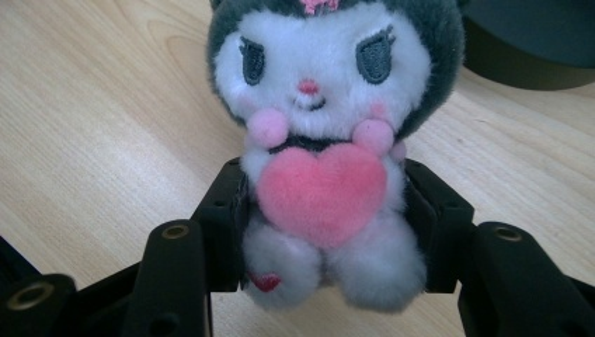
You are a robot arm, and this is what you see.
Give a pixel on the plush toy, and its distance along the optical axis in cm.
(326, 141), 7.3cm
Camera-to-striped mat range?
No striped mat visible
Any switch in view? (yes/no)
No
